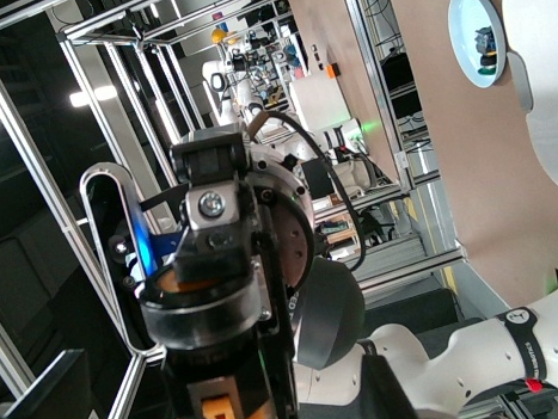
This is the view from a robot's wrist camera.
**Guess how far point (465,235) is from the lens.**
143.8 centimetres

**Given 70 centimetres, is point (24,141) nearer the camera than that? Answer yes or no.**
no

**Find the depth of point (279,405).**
26.8 centimetres

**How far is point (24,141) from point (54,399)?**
141.9 centimetres

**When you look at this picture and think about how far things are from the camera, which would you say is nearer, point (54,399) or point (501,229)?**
point (54,399)

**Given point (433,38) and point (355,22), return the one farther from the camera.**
point (355,22)

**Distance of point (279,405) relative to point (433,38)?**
104.6 centimetres

